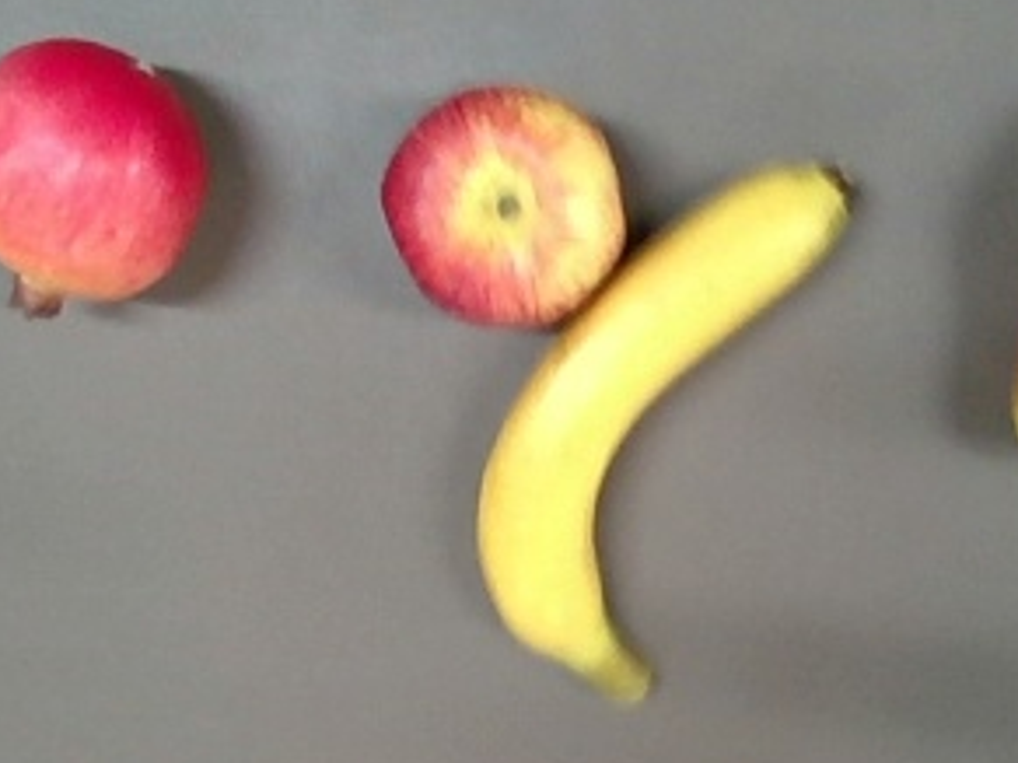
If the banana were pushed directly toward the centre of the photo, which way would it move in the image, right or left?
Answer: left
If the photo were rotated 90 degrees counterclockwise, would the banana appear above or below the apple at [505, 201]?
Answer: above
